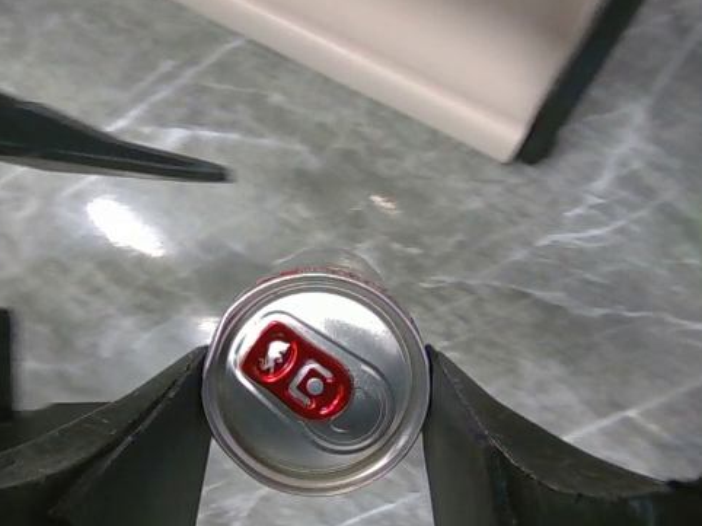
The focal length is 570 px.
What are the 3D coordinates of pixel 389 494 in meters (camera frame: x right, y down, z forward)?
(0.023, 0.136, 0.330)

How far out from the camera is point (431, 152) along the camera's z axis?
33.6 centimetres

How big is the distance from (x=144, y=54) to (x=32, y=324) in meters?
0.184

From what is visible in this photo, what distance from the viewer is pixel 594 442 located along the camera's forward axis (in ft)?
1.051

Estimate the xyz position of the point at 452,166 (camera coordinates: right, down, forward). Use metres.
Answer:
(0.058, -0.055, 0.334)

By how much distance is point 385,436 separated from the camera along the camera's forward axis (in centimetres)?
12.7

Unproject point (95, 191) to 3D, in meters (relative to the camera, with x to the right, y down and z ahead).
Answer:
(-0.160, -0.045, 0.356)

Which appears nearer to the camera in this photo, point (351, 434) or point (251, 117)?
point (351, 434)

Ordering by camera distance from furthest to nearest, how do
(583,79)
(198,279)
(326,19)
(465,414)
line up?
1. (198,279)
2. (326,19)
3. (583,79)
4. (465,414)

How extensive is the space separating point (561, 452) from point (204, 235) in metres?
0.295

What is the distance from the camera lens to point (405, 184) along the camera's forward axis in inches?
13.25

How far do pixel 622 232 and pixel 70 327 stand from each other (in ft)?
1.099

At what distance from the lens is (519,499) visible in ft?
0.206

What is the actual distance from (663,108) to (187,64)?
0.909 ft

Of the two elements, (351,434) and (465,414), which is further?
(351,434)

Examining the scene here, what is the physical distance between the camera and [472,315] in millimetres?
330

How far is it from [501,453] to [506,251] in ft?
0.857

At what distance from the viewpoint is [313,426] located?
0.419 ft

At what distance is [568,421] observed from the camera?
322 millimetres

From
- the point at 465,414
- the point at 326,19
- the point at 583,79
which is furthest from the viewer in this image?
the point at 326,19

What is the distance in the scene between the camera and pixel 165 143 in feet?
1.155

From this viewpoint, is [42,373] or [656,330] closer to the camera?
[656,330]

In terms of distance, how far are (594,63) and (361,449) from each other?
0.751ft
